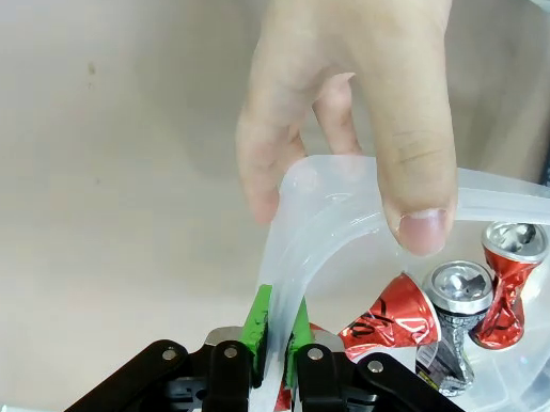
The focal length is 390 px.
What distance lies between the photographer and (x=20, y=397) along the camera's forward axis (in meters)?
0.377

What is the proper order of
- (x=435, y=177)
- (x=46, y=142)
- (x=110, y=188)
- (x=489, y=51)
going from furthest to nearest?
(x=489, y=51) → (x=110, y=188) → (x=46, y=142) → (x=435, y=177)

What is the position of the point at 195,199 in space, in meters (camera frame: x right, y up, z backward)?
(-0.068, 0.006, -0.330)

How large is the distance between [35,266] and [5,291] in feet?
0.172

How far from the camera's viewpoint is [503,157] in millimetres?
405

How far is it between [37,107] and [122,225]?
0.415 ft

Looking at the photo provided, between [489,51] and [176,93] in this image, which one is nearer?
[176,93]

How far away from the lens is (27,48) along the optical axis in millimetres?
238

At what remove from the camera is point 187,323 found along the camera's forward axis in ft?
1.268

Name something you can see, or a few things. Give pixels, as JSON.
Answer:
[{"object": "cans", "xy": [465, 297]}]

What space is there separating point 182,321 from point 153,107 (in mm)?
221

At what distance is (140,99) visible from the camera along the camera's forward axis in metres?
0.282

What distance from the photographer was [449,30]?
1.052 feet

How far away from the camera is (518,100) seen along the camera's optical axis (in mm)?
377

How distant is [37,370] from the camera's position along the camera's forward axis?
0.366 meters

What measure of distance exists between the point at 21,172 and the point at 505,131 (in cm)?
49.7

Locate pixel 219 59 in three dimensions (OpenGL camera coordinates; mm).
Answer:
(-42, 115, -285)

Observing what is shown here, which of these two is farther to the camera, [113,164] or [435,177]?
[113,164]
